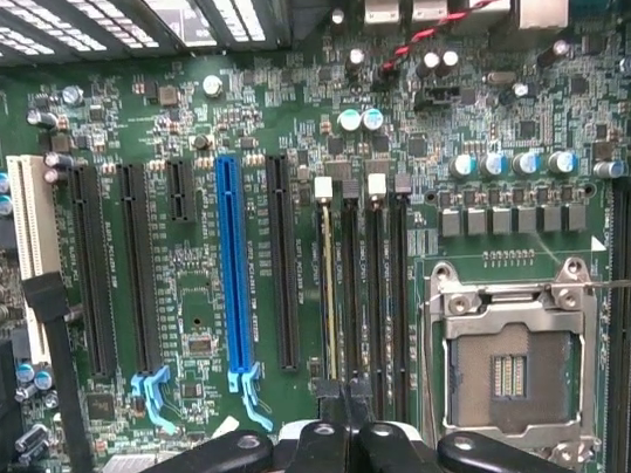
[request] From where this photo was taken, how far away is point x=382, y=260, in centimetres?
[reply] 19.6 cm from the camera.
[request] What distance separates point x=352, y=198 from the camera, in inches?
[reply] Roughly 6.9 in from the viewpoint.
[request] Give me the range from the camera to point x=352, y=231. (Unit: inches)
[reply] About 7.7 in from the camera.
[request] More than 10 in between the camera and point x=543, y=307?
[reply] No.
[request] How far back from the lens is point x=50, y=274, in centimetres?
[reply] The depth is 18.2 cm.
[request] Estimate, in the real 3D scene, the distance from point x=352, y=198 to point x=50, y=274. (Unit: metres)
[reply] Looks like 0.124 m.
